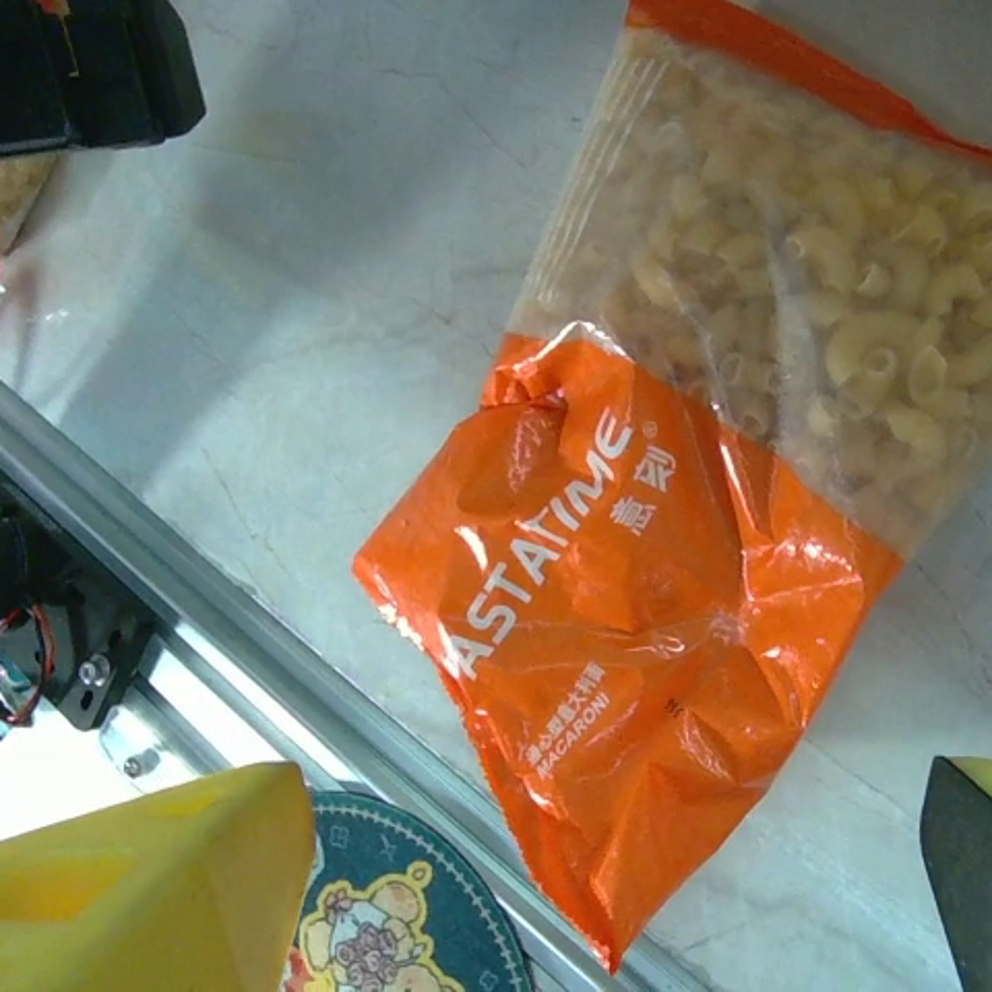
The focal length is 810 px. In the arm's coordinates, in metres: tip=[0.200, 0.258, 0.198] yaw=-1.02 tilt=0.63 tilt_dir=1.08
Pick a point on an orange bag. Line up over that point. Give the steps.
Orange bag: pixel (800, 304)
Spot straight below the gripper: (793, 659)
Error right in the image ≈ 0.007 m
Error up in the image ≈ 0.097 m
Image right, in the arm's axes = (cos(yaw), sin(yaw)) = (cos(-1.02), sin(-1.02)) = (0.523, -0.852)
Image up, in the arm's axes = (-sin(yaw), cos(yaw)) = (0.852, 0.523)
Move = error right × image right + error up × image up = 0.007 × (0.523, -0.852) + 0.097 × (0.852, 0.523) = (0.086, 0.045) m
Target = tip + move = (0.200, 0.258) + (0.086, 0.045) = (0.286, 0.303) m
Distance to move = √(0.086² + 0.045²) = 0.097 m
Lined up to begin with (within 0.02 m)? 0.097 ≥ 0.02, so no
